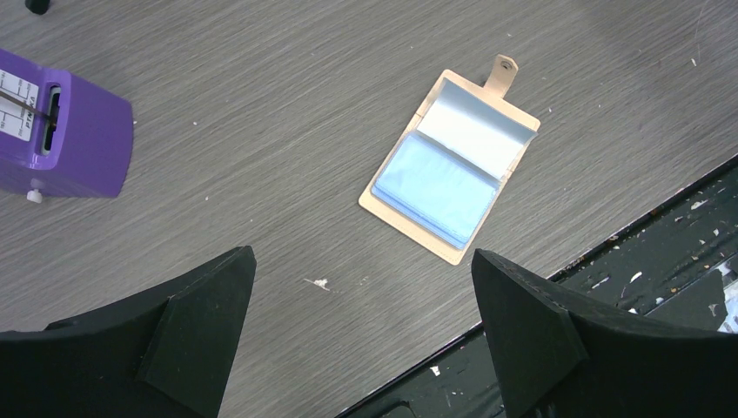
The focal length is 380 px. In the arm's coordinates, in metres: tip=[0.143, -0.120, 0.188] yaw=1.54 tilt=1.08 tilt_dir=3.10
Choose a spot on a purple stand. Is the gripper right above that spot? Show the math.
Purple stand: at (70, 161)
Where the gripper would land: (359, 273)
Error right in the image: about -0.220 m
Error up in the image: about 0.081 m
Image right, in the arm's axes = (cos(yaw), sin(yaw)) = (cos(1.54), sin(1.54)) = (0.031, 1.000)
Image up, in the arm's axes = (-sin(yaw), cos(yaw)) = (-1.000, 0.031)
Move = error right * image right + error up * image up = -0.220 * (0.031, 1.000) + 0.081 * (-1.000, 0.031) = (-0.088, -0.217) m
New position = tip + move = (0.143, -0.120) + (-0.088, -0.217) = (0.055, -0.337) m
Length of the move = sqrt((-0.088)^2 + (-0.217)^2) = 0.234 m
Lined up (within 0.02 m)? 0.234 >= 0.02, so no
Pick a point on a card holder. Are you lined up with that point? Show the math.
Card holder: at (434, 187)
Where the gripper would land: (359, 273)
Error right in the image: about 0.066 m
Error up in the image: about 0.073 m
Image right, in the arm's axes = (cos(yaw), sin(yaw)) = (cos(1.54), sin(1.54)) = (0.031, 1.000)
Image up, in the arm's axes = (-sin(yaw), cos(yaw)) = (-1.000, 0.031)
Move = error right * image right + error up * image up = 0.066 * (0.031, 1.000) + 0.073 * (-1.000, 0.031) = (-0.071, 0.068) m
New position = tip + move = (0.143, -0.120) + (-0.071, 0.068) = (0.072, -0.052) m
Length of the move = sqrt((-0.071)^2 + 0.068^2) = 0.098 m
Lined up (within 0.02 m)? 0.098 >= 0.02, so no
